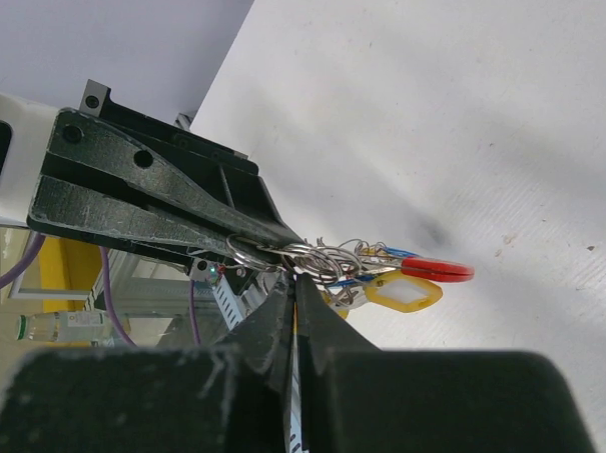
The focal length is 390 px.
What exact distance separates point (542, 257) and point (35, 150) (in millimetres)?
330

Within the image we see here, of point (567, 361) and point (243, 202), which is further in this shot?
point (567, 361)

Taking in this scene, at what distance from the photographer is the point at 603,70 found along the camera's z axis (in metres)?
0.281

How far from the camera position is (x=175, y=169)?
0.589 feet

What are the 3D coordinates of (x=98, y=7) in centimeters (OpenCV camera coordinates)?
(-30.9, -33.2, 58.7)

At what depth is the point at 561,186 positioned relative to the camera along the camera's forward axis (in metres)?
0.286

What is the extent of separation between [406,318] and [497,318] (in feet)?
0.261

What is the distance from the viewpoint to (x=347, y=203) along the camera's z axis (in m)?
0.427

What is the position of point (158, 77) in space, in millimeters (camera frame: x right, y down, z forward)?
(-258, -266, 695)

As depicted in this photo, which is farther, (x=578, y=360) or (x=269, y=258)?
(x=578, y=360)

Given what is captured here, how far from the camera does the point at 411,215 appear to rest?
0.370 meters

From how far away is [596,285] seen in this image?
262 mm

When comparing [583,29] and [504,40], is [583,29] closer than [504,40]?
Yes

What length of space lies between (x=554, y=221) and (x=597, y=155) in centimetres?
5.3

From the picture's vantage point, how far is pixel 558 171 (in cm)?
29.0

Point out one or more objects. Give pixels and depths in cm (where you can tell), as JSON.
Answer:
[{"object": "thin silver ring", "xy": [240, 253]}, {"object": "yellow tag", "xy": [404, 289], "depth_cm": 18.4}]

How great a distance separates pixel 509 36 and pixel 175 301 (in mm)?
919

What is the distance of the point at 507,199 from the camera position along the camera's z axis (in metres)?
0.312
